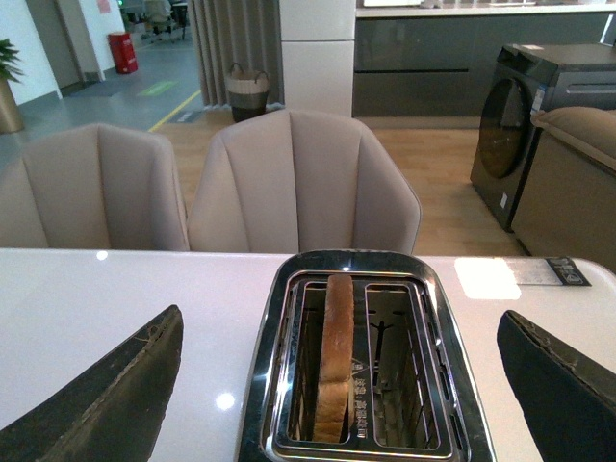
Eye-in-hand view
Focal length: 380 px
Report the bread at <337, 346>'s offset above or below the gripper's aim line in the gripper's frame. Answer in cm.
10.7 cm down.

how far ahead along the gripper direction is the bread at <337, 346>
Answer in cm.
About 9.3 cm.

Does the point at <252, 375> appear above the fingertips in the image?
No.

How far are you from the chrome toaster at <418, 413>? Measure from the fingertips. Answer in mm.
About 225 mm.

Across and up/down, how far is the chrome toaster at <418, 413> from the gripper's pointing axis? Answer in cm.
7.3 cm to the right, 18.6 cm down.

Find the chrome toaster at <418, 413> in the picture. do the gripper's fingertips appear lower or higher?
Higher.

